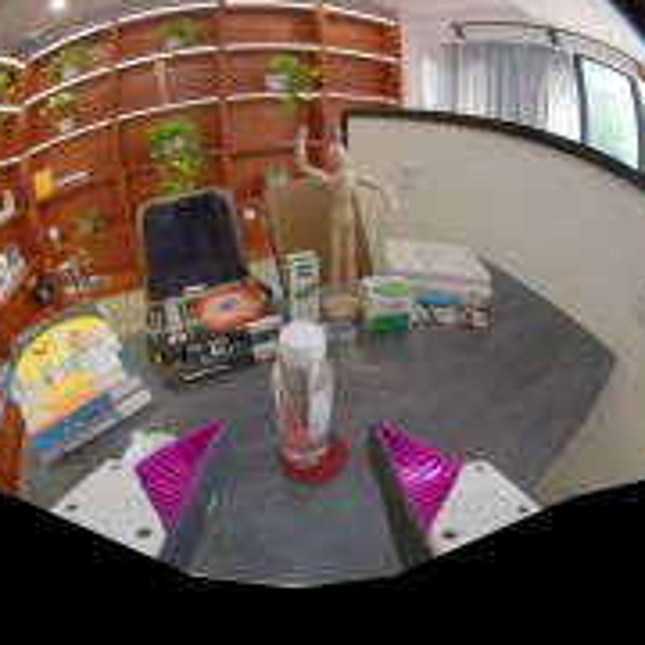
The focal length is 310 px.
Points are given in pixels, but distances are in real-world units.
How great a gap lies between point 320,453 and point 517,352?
43.1cm

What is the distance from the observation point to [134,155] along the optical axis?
5.525 ft

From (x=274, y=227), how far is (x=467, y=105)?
2.387 meters

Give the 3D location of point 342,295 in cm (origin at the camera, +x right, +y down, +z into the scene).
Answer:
(3.9, -5.3, 61.6)

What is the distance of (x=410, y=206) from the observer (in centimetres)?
107.4

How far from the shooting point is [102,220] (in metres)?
1.835

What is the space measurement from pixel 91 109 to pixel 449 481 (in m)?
2.558

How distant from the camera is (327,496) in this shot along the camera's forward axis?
1.085ft

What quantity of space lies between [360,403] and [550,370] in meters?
0.388

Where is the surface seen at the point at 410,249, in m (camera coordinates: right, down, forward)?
(0.205, -0.166, 0.691)

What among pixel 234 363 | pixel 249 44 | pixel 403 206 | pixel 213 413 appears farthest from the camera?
pixel 249 44

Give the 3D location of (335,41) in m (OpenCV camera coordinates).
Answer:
(0.167, -2.227, 1.717)

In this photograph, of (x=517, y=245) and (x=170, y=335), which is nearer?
(x=170, y=335)

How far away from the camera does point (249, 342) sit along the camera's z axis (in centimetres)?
51.0

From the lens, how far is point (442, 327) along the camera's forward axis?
591 millimetres

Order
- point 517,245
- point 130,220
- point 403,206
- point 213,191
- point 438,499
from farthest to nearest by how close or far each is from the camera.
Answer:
point 130,220 > point 403,206 > point 213,191 > point 517,245 > point 438,499

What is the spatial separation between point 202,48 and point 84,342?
2.133 meters

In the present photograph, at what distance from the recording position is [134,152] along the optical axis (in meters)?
1.669

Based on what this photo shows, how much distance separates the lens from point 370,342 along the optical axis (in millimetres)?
559

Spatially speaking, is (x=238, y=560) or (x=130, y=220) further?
(x=130, y=220)

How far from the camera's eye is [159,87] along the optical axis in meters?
1.479

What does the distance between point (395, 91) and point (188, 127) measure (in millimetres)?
1706
